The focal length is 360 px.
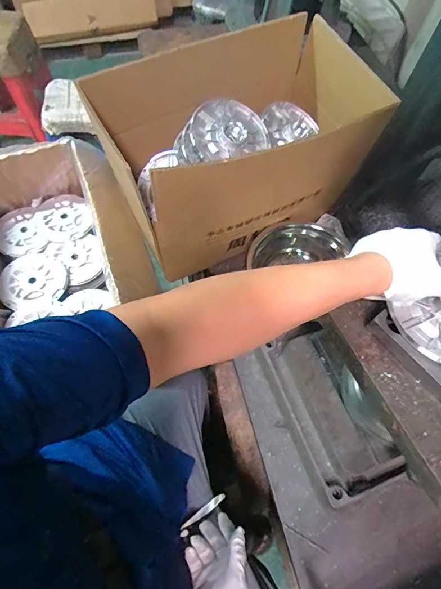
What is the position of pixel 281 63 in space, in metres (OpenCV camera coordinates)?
(0.123, -0.466, 0.722)

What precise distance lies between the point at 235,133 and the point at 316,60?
0.277m

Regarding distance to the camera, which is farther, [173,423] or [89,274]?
[89,274]

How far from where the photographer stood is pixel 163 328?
0.309 metres

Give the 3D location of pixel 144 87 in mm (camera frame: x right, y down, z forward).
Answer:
(-142, -384, 664)

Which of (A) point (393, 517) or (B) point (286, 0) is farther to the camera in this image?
(B) point (286, 0)

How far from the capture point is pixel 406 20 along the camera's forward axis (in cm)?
124.9

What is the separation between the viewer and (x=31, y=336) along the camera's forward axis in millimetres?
263

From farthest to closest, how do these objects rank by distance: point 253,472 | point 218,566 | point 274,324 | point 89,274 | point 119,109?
1. point 253,472
2. point 89,274
3. point 119,109
4. point 218,566
5. point 274,324

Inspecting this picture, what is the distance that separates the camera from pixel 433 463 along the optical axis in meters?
0.344

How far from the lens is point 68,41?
194.0cm

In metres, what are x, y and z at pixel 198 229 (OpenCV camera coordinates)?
(-0.040, -0.119, 0.652)

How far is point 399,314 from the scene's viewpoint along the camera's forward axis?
0.390m

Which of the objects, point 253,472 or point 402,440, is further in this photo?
point 253,472

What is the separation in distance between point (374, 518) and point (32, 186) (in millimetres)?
954

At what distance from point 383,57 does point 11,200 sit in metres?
1.381

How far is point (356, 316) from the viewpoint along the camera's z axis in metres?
0.414

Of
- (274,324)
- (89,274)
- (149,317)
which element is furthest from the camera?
(89,274)

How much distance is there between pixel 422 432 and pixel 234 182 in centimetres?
42.4

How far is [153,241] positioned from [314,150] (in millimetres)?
328

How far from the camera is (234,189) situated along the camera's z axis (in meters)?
0.589

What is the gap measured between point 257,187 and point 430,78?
0.383 meters

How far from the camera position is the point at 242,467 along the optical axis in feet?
3.193
